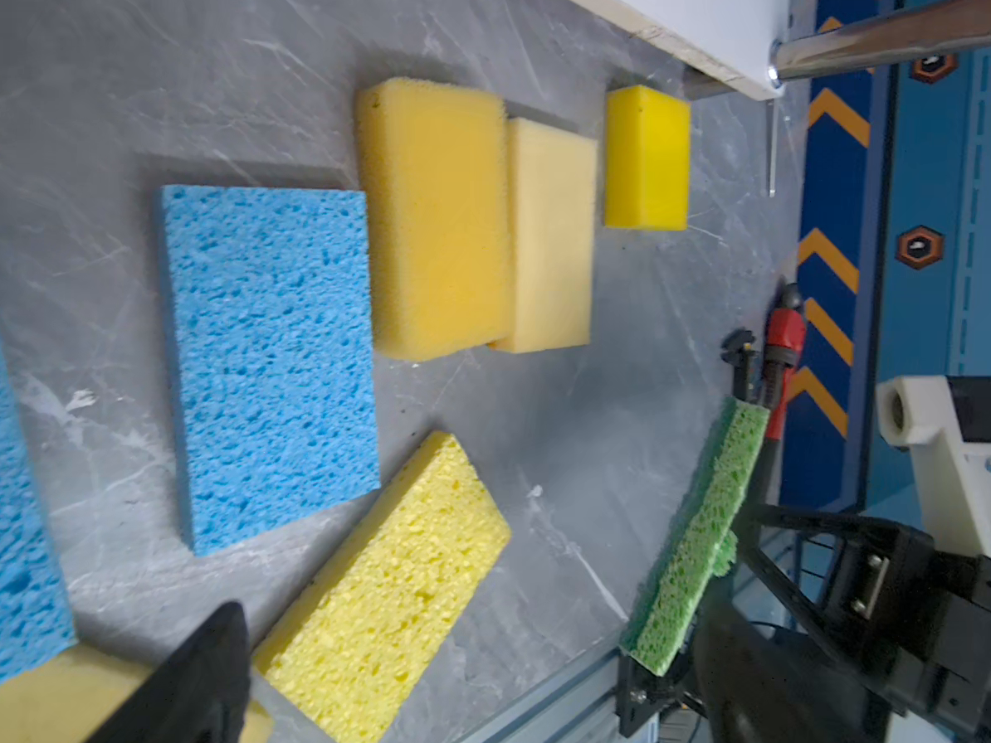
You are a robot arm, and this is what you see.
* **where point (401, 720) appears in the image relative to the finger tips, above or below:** Below.
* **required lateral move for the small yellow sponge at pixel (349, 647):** Left.
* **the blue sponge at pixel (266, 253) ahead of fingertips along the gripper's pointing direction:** 131 millimeters.
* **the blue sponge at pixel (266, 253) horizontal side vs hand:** Left.
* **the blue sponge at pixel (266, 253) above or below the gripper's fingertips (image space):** Above.
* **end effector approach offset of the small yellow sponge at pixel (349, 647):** 94 millimeters.
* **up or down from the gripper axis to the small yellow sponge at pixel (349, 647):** Down.
